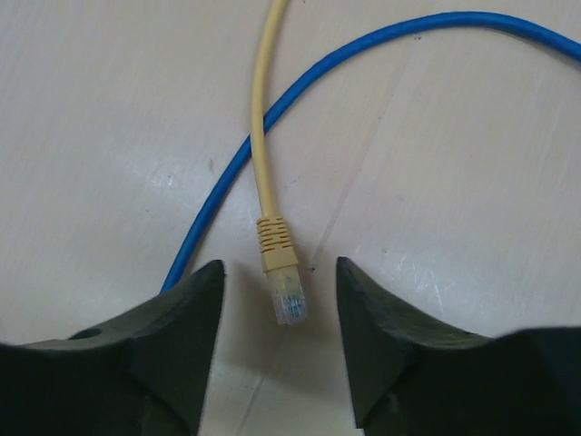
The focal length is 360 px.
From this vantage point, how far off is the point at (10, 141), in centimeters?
17.1 centimeters.
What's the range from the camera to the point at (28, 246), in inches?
6.6 inches.
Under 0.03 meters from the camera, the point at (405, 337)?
No.
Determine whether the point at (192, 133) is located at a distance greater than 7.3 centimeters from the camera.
Yes.
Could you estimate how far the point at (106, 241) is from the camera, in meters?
0.166 meters.
